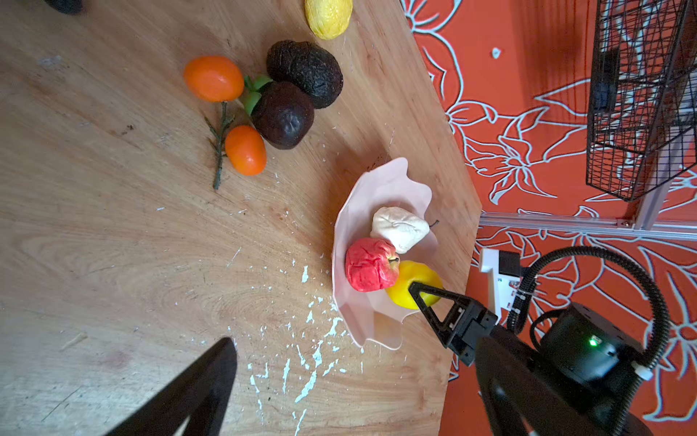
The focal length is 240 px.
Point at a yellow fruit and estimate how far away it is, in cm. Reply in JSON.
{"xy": [327, 28], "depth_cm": 28.7}
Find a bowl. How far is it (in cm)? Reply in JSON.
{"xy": [374, 317], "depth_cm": 36.6}
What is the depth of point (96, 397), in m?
0.177
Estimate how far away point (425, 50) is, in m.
0.509
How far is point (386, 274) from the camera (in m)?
0.316
